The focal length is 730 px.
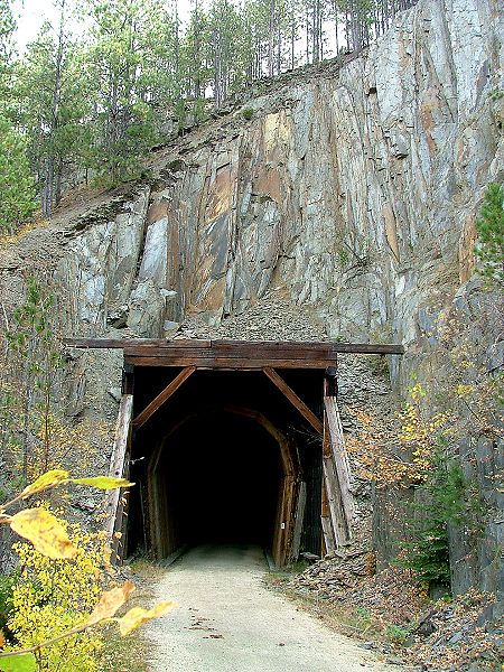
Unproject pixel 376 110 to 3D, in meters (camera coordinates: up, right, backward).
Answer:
(8.17, 4.52, -26.33)

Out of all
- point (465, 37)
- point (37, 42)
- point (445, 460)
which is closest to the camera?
point (445, 460)

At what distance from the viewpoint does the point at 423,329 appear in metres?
17.5

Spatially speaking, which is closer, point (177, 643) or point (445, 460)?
point (177, 643)

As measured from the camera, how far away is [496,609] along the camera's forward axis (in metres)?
7.80

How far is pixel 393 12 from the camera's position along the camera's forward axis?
42.1 m

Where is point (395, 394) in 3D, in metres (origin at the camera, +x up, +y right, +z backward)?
(-1.63, 3.99, -20.16)

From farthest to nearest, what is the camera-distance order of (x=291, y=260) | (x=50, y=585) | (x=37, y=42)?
(x=37, y=42) > (x=291, y=260) > (x=50, y=585)

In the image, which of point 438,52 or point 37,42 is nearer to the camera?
point 438,52

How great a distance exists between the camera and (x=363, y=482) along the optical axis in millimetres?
17000

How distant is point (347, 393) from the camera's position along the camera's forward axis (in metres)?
20.6

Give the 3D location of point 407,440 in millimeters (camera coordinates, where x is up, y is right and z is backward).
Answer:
(-1761, 2608, -12234)

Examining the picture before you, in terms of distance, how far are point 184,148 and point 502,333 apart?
25213mm

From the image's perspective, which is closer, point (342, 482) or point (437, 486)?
point (437, 486)

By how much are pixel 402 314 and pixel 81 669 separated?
16756 mm

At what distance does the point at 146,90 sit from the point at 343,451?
24173 mm

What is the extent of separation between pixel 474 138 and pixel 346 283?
733 cm

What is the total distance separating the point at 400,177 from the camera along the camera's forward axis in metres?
24.1

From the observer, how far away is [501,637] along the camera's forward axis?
730 centimetres

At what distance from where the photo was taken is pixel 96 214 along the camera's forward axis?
1089 inches

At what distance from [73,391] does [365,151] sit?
13.8 meters

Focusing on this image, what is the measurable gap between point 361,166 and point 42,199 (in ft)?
53.9

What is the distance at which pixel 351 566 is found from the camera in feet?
45.5
